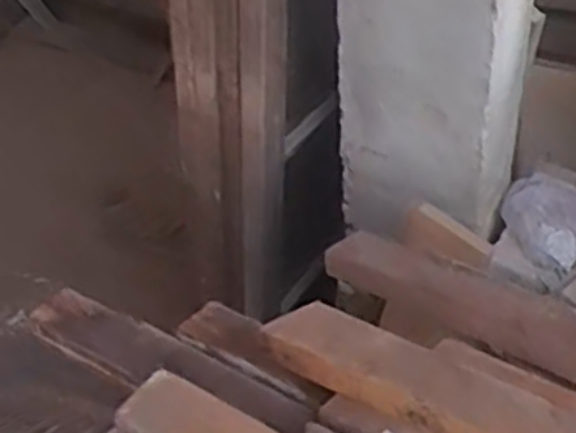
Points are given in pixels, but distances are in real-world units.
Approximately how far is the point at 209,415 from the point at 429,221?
0.389m

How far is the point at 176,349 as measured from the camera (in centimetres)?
90.3

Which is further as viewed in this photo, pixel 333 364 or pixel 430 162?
pixel 430 162

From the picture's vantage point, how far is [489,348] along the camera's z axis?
0.834 meters

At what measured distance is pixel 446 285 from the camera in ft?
2.757

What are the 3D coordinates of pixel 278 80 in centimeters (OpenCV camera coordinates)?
(-1.0, -17.7, 111.6)

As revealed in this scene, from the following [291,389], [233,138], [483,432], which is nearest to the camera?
[483,432]

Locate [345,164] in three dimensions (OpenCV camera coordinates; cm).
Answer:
(8.1, -7.3, 118.7)

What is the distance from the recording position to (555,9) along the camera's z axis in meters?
2.081

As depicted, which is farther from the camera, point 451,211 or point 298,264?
point 298,264

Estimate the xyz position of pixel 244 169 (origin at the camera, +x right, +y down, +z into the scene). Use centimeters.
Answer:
(-5.7, -6.6, 119.5)

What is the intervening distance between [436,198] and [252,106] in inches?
10.53

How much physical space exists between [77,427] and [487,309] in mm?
1201

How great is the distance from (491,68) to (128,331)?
0.497 meters

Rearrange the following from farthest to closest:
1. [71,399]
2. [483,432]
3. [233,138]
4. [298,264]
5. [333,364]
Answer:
[71,399]
[298,264]
[233,138]
[333,364]
[483,432]

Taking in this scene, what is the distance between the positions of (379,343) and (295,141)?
0.522 meters

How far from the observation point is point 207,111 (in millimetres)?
1156

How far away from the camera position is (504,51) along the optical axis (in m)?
0.998

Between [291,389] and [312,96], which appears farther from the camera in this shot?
[312,96]

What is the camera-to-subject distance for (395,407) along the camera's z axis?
0.740 m

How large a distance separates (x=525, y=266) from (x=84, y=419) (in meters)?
1.065

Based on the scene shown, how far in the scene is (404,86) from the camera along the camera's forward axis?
1.059m

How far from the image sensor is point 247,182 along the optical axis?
1216 mm
